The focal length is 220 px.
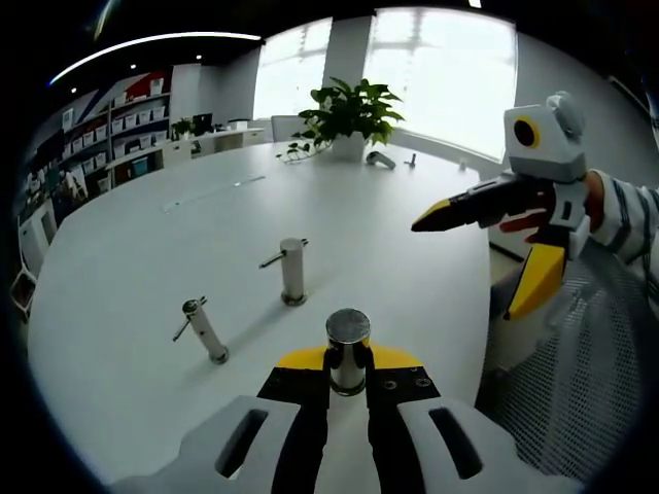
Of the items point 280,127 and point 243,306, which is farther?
point 280,127

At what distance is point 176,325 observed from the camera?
0.157 m

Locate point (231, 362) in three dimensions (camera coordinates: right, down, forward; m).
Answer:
(-0.093, 0.091, 0.145)

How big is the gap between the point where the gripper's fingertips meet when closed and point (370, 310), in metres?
0.101

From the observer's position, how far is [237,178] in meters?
0.529

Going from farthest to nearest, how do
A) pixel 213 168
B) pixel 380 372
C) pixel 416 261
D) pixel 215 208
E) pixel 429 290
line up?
pixel 213 168 > pixel 215 208 > pixel 416 261 > pixel 429 290 > pixel 380 372

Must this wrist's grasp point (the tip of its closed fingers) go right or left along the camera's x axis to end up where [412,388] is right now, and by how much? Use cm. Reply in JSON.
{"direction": "right", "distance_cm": 2.2}

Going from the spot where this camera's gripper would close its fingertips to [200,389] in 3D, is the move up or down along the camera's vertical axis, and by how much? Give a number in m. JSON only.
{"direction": "down", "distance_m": 0.049}

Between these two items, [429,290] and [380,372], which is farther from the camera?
[429,290]

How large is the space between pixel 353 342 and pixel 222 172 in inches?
27.03

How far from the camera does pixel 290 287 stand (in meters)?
0.195

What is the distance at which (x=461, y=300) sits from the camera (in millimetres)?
237

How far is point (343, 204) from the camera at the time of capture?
430mm

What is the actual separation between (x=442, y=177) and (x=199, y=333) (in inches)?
38.58

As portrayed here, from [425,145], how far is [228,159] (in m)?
2.034

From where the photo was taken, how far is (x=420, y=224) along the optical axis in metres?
0.204

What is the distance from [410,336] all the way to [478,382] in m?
0.085

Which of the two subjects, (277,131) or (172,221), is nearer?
(172,221)

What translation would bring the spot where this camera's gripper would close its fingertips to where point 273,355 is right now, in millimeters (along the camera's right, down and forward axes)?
(-62, 27, 43)

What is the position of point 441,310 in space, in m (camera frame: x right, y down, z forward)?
(0.109, 0.066, 0.221)

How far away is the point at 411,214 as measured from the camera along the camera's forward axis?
17.01 inches

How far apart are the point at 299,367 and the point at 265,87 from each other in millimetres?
4393

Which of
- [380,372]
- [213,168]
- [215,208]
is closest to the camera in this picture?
[380,372]

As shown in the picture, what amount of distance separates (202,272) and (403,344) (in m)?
0.237

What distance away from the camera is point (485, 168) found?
178.3 centimetres

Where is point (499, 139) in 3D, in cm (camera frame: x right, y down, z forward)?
(160.5, -115.8, 160.2)

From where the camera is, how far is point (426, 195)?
0.572m
